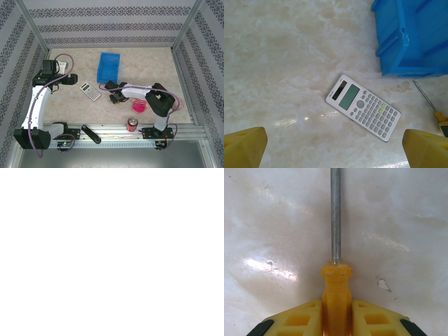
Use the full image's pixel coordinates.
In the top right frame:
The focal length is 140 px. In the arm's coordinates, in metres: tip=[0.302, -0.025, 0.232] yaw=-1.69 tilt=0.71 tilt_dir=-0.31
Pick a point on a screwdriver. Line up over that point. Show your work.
Screwdriver: pixel (426, 98)
Going straight down, the gripper lands at: (318, 124)
Offset right in the picture: about 0.278 m
Offset up in the picture: about 0.065 m
Picture right, in the arm's axes = (cos(yaw), sin(yaw)) = (cos(-1.69), sin(-1.69)) = (-0.119, -0.993)
Picture up, in the arm's axes = (-sin(yaw), cos(yaw)) = (0.993, -0.119)
Move = offset right * picture right + offset up * picture up = 0.278 * (-0.119, -0.993) + 0.065 * (0.993, -0.119) = (0.031, -0.284) m
Target = tip + move = (0.302, -0.025) + (0.031, -0.284) = (0.333, -0.309) m
Distance to move = sqrt(0.031^2 + (-0.284)^2) = 0.286 m
Already lined up (within 0.02 m)? 0.286 >= 0.02, so no
